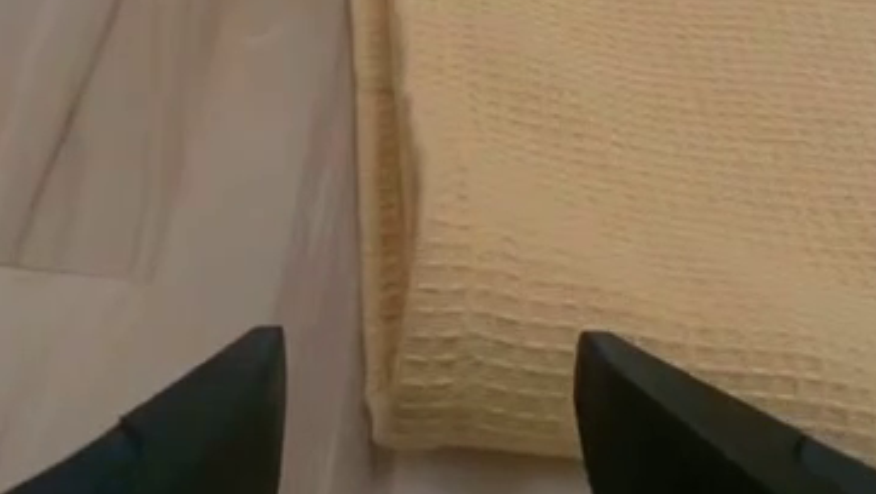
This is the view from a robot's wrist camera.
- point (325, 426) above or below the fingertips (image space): below
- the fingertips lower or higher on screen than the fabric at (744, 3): lower
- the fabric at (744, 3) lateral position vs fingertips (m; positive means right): 0.082
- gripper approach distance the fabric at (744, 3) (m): 0.100
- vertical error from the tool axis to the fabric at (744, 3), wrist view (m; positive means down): -0.039
